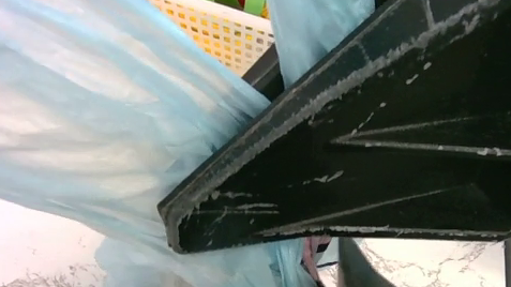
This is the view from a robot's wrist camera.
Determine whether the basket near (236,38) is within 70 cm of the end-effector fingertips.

Yes

